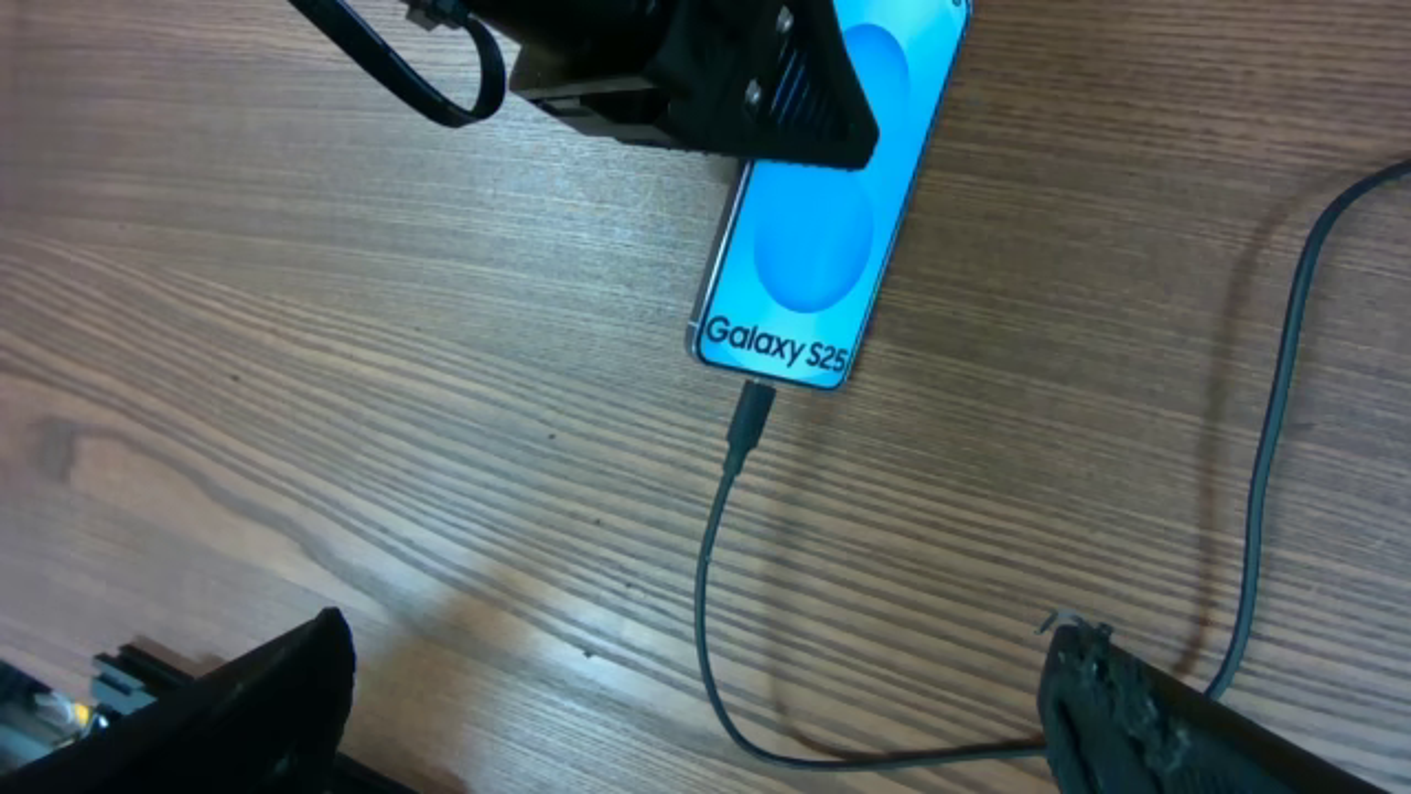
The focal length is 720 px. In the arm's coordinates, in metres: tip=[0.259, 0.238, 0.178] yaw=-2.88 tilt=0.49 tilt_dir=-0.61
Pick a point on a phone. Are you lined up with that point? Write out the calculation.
Phone: at (785, 298)
Going straight down, the gripper lands at: (863, 460)
Error right in the image ≈ -0.029 m
Error up in the image ≈ 0.062 m
Image right, in the arm's axes = (cos(yaw), sin(yaw)) = (cos(-2.88), sin(-2.88)) = (-0.966, -0.259)
Image up, in the arm's axes = (-sin(yaw), cos(yaw)) = (0.259, -0.966)
Move = error right × image right + error up × image up = -0.029 × (-0.966, -0.259) + 0.062 × (0.259, -0.966) = (0.044, -0.052) m
Goal = tip + move = (0.259, 0.238) + (0.044, -0.052) = (0.303, 0.186) m
Length of the move = √(0.044² + (-0.052)²) = 0.068 m
Lined up (within 0.02 m)? 0.068 ≥ 0.02, so no
